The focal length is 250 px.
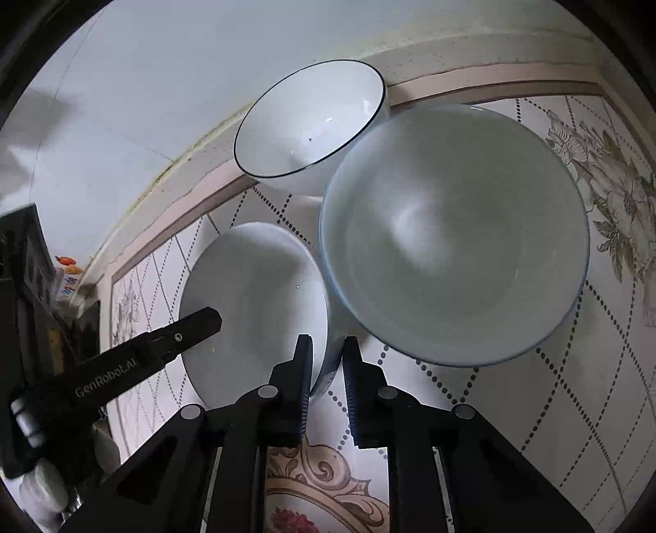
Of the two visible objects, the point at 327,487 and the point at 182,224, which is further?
the point at 182,224

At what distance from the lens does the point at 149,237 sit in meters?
0.311

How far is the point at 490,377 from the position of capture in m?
0.114

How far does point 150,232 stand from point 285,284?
0.290 metres

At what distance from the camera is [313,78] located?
15.4 centimetres

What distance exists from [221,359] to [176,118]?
8.84 inches

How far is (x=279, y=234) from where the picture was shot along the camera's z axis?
13.3 centimetres

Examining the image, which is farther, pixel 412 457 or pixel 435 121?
pixel 435 121

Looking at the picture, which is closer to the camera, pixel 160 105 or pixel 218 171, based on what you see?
pixel 160 105

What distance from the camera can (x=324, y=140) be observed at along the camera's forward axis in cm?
18.3

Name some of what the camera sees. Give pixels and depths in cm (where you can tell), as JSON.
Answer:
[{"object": "black-rimmed bowl", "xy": [312, 119]}, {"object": "flower-printed bowl", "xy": [254, 303], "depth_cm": 17.1}]

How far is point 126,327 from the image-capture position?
31.0 cm

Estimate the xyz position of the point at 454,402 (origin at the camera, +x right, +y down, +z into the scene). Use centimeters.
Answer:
(7.3, 7.0, 12.0)

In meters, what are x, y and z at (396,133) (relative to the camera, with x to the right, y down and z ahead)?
(0.033, -0.068, 0.102)

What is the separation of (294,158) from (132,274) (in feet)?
1.091

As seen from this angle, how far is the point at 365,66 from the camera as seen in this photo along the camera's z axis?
120 millimetres

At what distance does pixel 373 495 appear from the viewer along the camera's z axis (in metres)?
0.124

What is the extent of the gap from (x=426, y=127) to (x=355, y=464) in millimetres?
200
